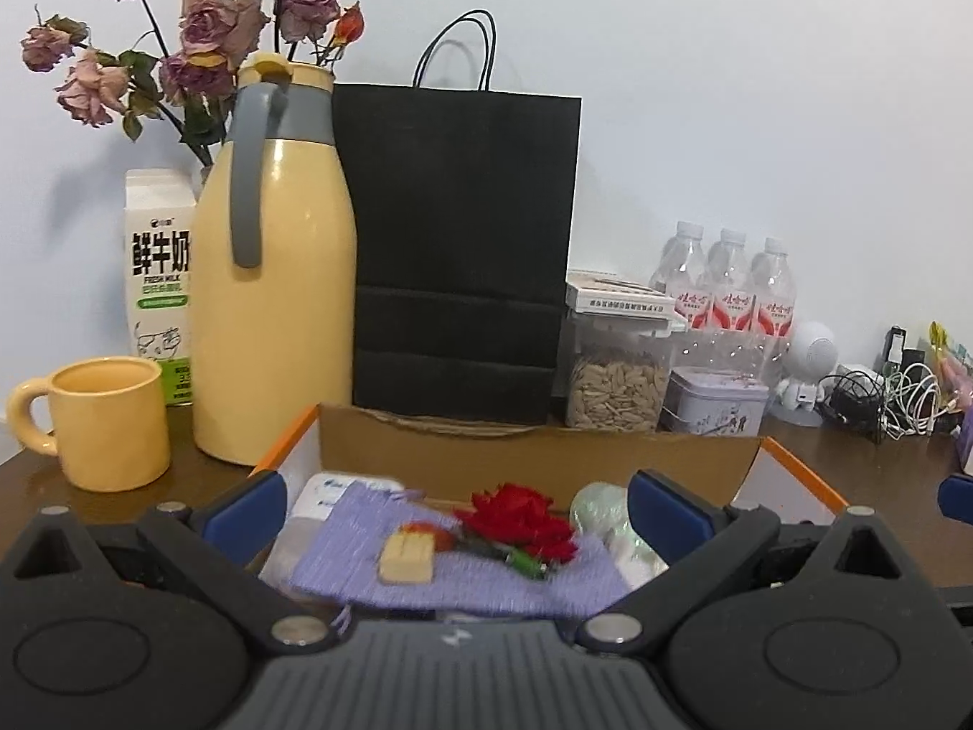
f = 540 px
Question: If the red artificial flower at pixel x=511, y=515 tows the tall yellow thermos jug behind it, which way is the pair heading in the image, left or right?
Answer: right

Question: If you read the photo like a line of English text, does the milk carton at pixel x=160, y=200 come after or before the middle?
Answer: before

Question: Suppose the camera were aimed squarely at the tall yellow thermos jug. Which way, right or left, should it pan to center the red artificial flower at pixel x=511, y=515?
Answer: right

